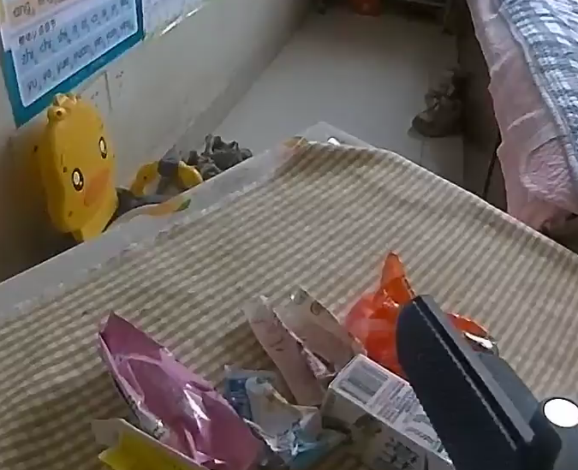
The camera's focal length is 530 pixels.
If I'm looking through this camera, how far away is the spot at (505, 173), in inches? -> Roughly 28.1 in.
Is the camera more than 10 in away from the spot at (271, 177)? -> Yep.
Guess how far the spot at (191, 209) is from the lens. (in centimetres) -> Roughly 51.0 cm.
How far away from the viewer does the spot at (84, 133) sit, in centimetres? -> Roughly 75.5 cm.
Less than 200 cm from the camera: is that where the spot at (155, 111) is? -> Yep.
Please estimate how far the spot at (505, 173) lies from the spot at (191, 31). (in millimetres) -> Roughly 816 mm.
